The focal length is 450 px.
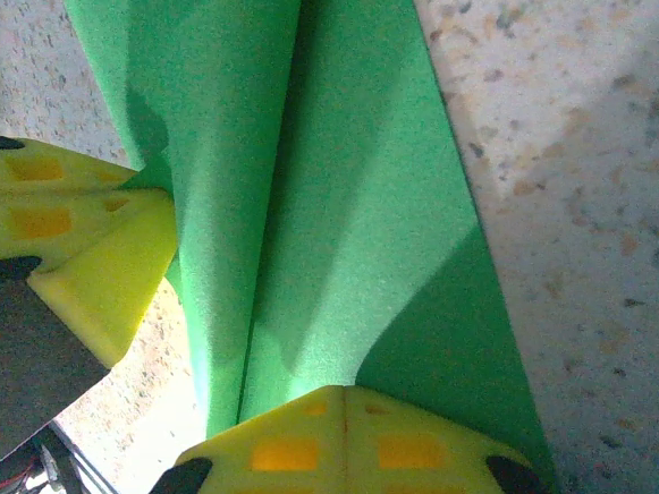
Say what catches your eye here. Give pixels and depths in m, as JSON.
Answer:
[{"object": "paper", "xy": [351, 195], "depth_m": 0.074}]

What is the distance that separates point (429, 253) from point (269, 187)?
0.109 feet

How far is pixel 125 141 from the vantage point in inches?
4.78

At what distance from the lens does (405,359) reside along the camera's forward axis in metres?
0.077

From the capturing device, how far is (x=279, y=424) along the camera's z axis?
0.074m

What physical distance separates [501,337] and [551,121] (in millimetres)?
31

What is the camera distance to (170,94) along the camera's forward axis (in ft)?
0.317

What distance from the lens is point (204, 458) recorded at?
0.064 meters

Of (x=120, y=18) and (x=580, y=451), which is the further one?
(x=120, y=18)

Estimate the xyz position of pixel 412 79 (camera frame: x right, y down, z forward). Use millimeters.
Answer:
(11, -23, 61)

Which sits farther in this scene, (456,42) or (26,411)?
(26,411)

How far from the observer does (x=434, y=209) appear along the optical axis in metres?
0.064

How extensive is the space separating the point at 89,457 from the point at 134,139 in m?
0.283

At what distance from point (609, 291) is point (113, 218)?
9.1 cm

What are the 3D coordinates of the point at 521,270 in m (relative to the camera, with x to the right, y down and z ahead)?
(0.026, 0.003, 0.059)

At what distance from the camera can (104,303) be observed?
0.091 meters

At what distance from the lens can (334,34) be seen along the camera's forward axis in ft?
0.219

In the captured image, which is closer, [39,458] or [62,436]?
[62,436]
